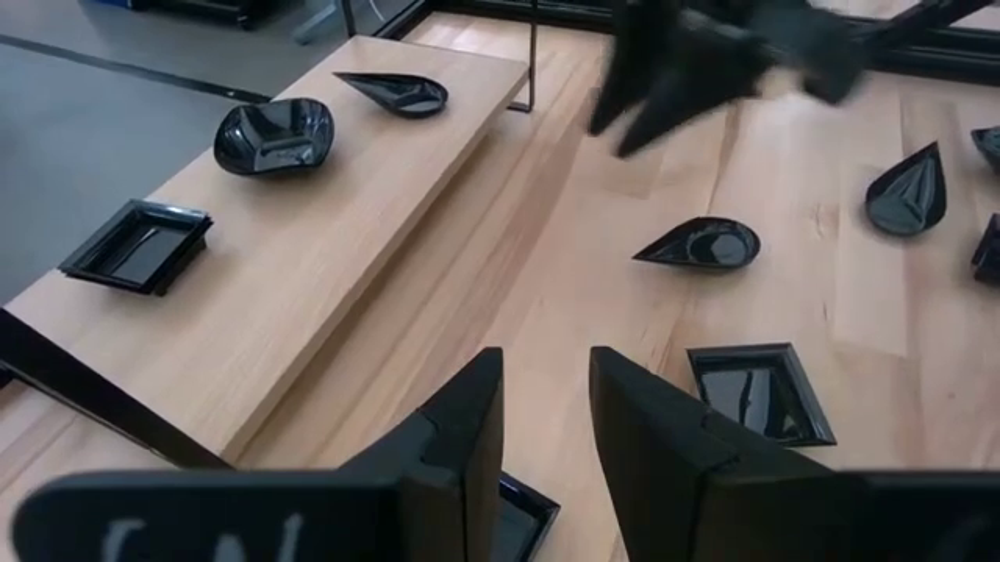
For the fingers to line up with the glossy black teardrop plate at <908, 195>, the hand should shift 11 inches right.
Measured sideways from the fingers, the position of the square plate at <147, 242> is 9 inches left.
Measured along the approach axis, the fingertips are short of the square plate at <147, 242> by 8 inches.
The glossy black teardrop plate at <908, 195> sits 15 inches from the camera.
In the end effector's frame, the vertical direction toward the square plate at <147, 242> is down.
